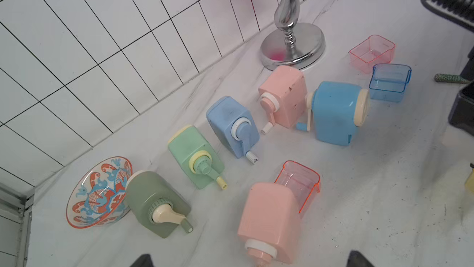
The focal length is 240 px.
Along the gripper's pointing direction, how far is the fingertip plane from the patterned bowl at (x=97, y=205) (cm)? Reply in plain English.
The axial distance from the jaws to the patterned bowl at (x=97, y=205) is 25.7 centimeters.
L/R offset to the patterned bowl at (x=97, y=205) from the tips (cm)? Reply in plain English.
With respect to the gripper tips, the lateral displacement of the patterned bowl at (x=97, y=205) is 25.1 centimeters to the left.
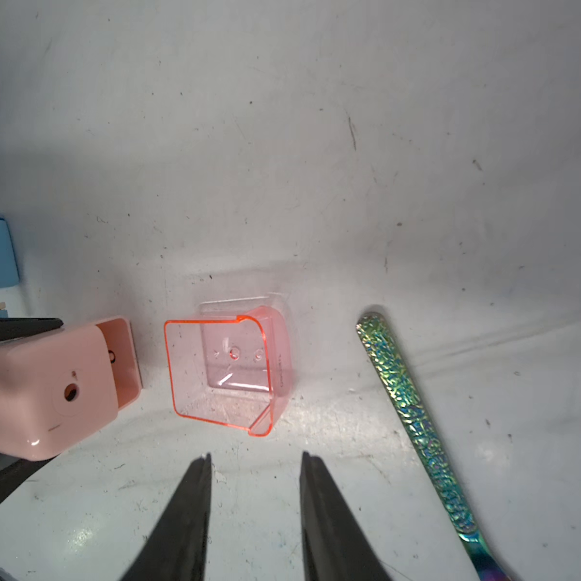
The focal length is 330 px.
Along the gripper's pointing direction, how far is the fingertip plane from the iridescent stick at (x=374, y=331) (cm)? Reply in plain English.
The axial distance from the jaws to the iridescent stick at (x=374, y=331) is 6.9 centimeters.
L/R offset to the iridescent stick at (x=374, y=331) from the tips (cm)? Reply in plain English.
With respect to the gripper tips, the lateral displacement of the iridescent stick at (x=374, y=331) is 5.5 centimeters to the right.
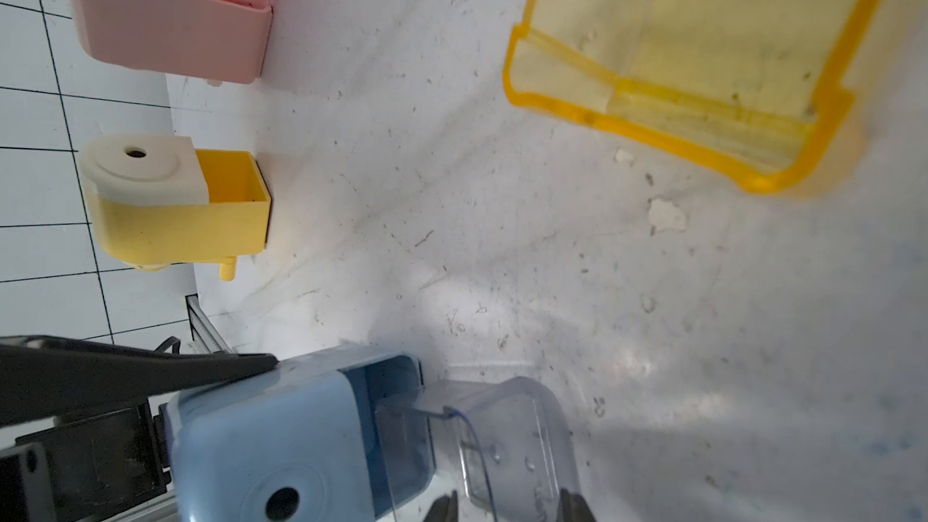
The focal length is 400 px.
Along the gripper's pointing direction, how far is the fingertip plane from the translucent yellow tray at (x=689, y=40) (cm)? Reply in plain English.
The axial distance from the jaws to the translucent yellow tray at (x=689, y=40) is 2.6 centimeters.
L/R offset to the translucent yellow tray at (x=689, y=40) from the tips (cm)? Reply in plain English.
With respect to the gripper tips, the lateral displacement of the translucent yellow tray at (x=689, y=40) is 3.4 centimeters to the right.
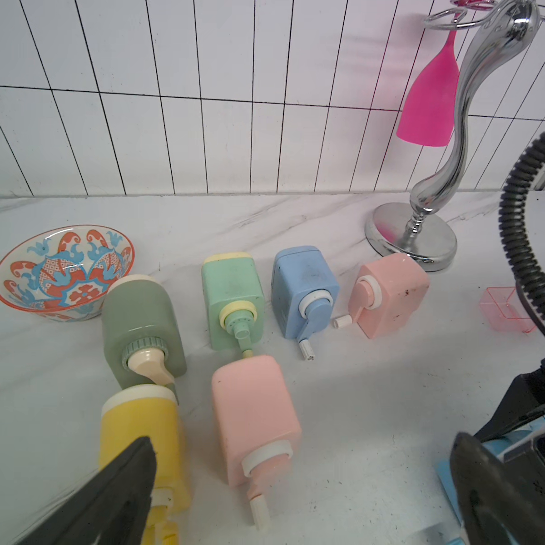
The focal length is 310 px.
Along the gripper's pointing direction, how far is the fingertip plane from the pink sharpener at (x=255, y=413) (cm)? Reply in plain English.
The axial distance from the jaws to the pink sharpener at (x=255, y=413) is 8.4 centimeters.
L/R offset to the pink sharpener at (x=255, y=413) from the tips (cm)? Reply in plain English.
With respect to the gripper tips, the lateral displacement of the pink sharpener at (x=255, y=413) is 2.4 centimeters to the left.
